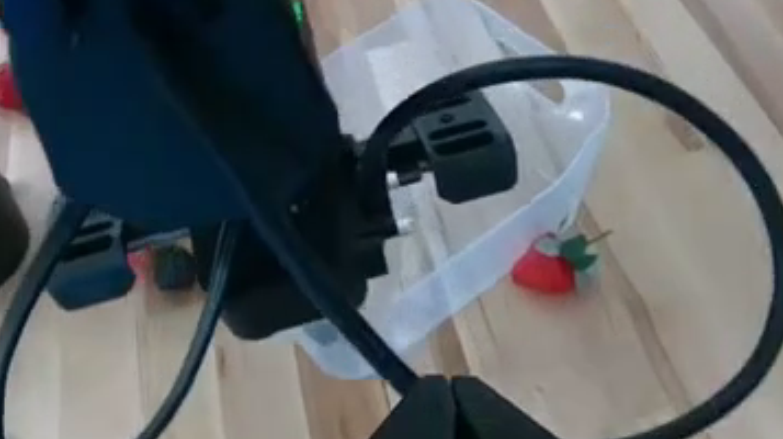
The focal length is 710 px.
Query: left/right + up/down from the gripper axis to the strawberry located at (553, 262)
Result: right by 71 millimetres and down by 58 millimetres
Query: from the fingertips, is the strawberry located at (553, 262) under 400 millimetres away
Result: yes
